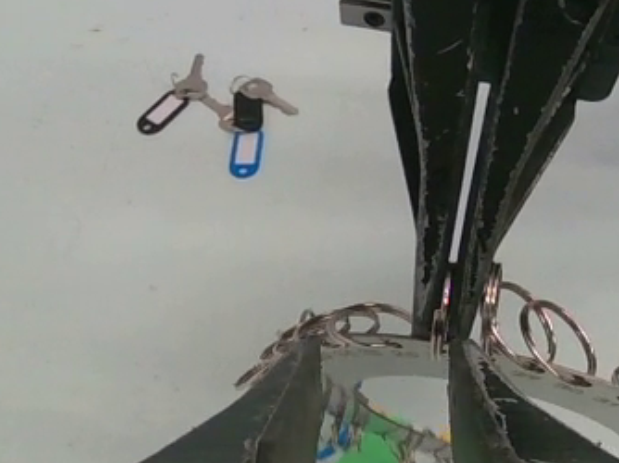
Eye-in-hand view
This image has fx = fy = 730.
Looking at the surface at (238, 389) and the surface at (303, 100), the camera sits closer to the surface at (238, 389).
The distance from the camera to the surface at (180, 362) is 17.6 inches.
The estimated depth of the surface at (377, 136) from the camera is 21.0 inches.
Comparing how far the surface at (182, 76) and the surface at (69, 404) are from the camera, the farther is the surface at (182, 76).
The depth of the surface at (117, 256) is 19.7 inches.
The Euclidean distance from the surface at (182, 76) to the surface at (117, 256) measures 6.7 inches.
